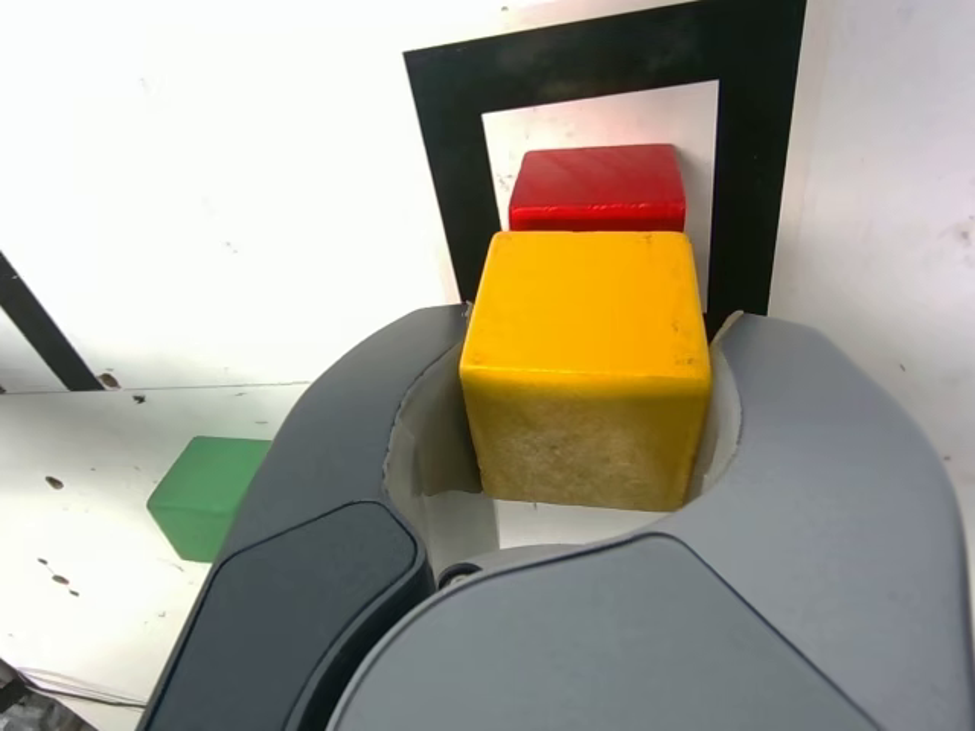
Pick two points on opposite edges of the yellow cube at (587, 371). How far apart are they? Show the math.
Actual size ≈ 3.8 cm
Endpoints: (459, 371), (710, 371)
Size in the image = 710 − 459 = 251 px
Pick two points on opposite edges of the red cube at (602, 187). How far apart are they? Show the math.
Actual size ≈ 4.0 cm
Endpoints: (514, 187), (683, 187)
Size in the image = 683 − 514 = 169 px
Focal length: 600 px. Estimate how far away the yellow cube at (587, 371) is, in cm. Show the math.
Depth = focal length × actual size / size in the image = 600 × 3.8 / 251 = 9.1 cm
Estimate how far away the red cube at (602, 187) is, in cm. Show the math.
Depth = focal length × actual size / size in the image = 600 × 4.0 / 169 = 14.2 cm
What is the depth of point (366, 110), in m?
0.17
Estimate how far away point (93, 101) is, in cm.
17.7
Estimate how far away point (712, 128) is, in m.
0.16
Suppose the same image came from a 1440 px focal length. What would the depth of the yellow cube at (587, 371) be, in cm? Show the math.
Depth = focal length × actual size / size in the image = 1440 × 3.8 / 251 = 21.8 cm
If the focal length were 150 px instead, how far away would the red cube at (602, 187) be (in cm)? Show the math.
Depth = focal length × actual size / size in the image = 150 × 4.0 / 169 = 3.6 cm
